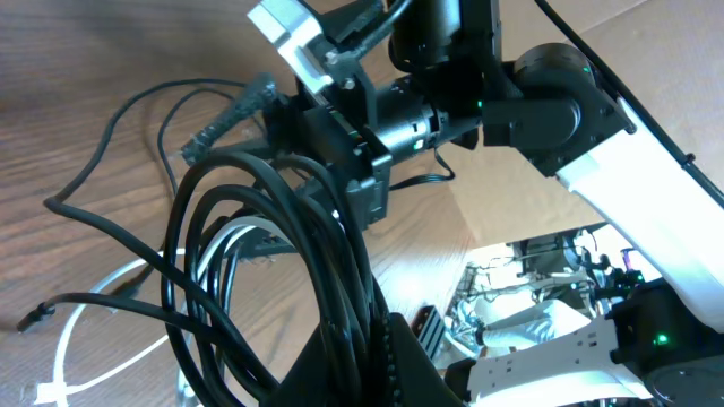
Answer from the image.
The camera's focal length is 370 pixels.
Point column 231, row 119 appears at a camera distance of 23.8 centimeters.
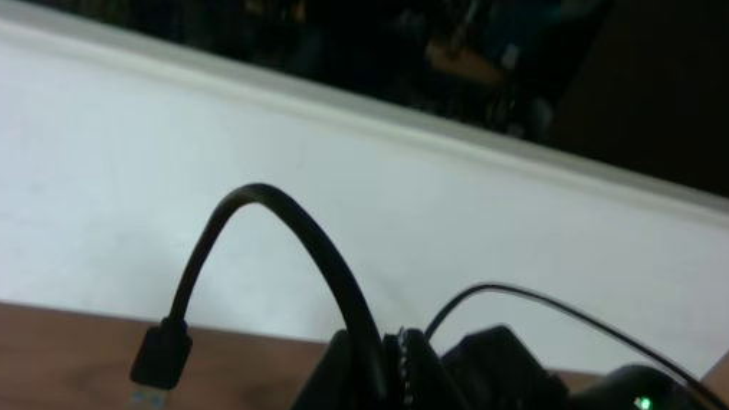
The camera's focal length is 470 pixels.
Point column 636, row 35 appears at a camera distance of 95.5 centimeters.
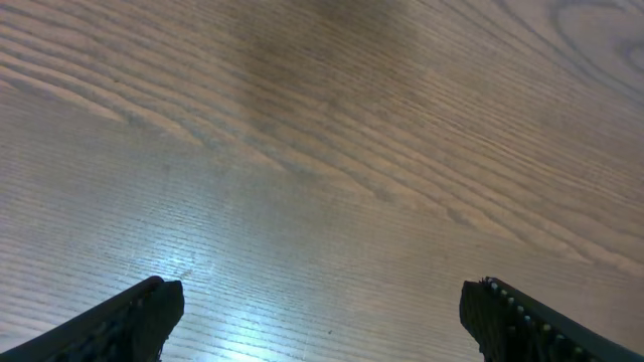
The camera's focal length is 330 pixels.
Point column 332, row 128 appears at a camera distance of 29.6 centimeters.
